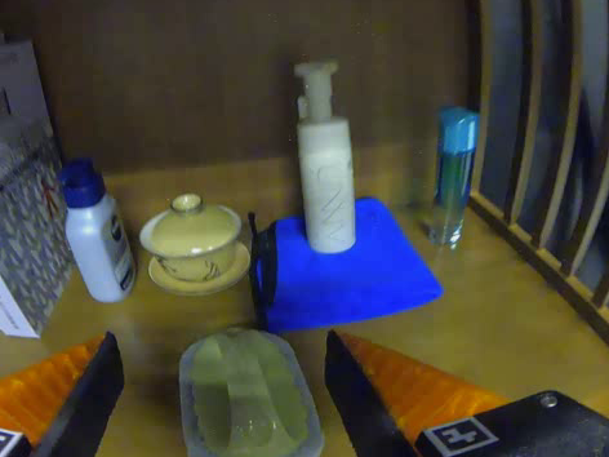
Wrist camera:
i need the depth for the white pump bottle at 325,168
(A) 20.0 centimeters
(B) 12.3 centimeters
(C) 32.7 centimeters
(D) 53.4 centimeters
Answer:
(C) 32.7 centimeters
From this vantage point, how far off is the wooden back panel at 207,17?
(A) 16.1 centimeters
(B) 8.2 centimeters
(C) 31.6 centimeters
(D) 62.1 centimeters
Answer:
(C) 31.6 centimeters
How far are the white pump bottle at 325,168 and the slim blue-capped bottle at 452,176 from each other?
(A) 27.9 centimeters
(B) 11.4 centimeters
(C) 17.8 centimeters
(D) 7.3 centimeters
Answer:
(B) 11.4 centimeters
